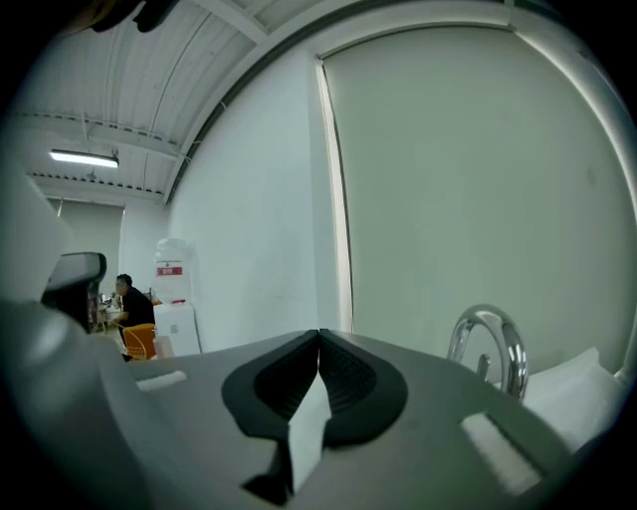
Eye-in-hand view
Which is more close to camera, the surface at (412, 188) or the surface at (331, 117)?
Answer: surface at (412, 188)
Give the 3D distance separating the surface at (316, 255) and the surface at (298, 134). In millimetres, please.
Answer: 385
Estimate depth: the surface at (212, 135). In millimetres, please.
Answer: 1029
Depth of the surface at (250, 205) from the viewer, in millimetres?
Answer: 499
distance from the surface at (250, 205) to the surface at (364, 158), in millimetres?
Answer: 429
